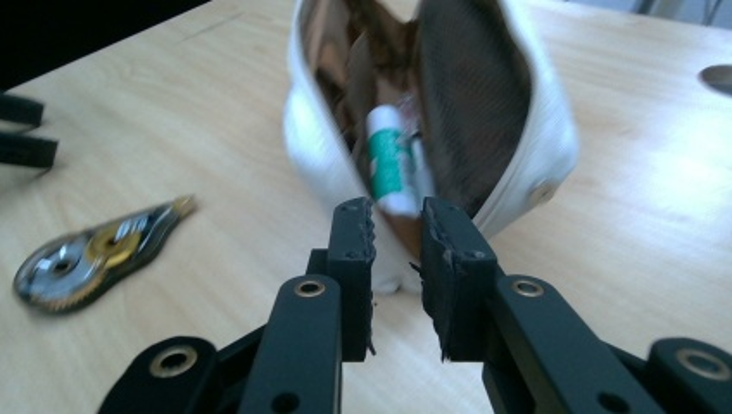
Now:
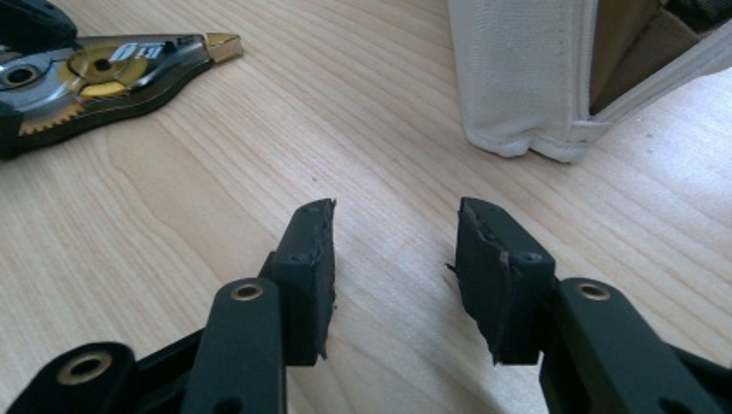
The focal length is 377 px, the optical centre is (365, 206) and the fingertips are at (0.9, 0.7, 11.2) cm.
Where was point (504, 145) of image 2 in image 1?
[384, 287]
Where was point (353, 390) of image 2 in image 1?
out of view
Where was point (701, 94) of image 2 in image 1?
[524, 227]
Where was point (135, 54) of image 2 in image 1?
[131, 227]
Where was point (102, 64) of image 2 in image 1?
[112, 241]
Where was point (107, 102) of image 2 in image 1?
[121, 266]
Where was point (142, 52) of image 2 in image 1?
[135, 225]
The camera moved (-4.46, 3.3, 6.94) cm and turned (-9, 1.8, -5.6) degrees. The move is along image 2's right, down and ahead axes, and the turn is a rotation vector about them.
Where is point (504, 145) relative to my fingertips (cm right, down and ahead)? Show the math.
In image 1: (384, 287)
Lens distortion: small
Without the rotation = (384, 287) rotated by (9, -1.8, 5.6) degrees = (367, 227)
Disparity in x = 367 - 504 = -137 px
Pixels from centre = 367 - 365 = 2 px
Depth = (focal length * move right - pixels from centre * move ahead) / disparity = (377 * (-4.46) - 2 * 6.94) / (-137) = (-1681.42 - 13.88) / (-137) = -1695.3 / (-137) = 12.4 cm
Right of the camera = (x - centre x) * depth / focal length = (504 - 365) * 12.4 / 377 = 4.6 cm
Down from the camera = (y - centre y) * depth / focal length = (145 - 206) * 12.4 / 377 = -2.0 cm
From the fingertips = (right, down, depth) - fingertips = (4.6, -2.0, 12.4) - (0.9, 0.7, 11.2) = (3.7, -2.7, 1.2) cm
Between the fingers? no
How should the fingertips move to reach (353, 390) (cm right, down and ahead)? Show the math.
In image 1: out of view, so can't triangulate
Depth by eye ~ 9.4 cm
Right of the camera = (x - centre x) * depth / focal length = (353 - 365) * 9.4 / 377 = -0.3 cm
Down from the camera = (y - centre y) * depth / focal length = (390 - 206) * 9.4 / 377 = 4.6 cm
From the fingertips = (right, down, depth) - fingertips = (-0.3, 4.6, 9.4) - (0.9, 0.7, 11.2) = (-1.2, 3.9, -1.8) cm
Between the fingers? no
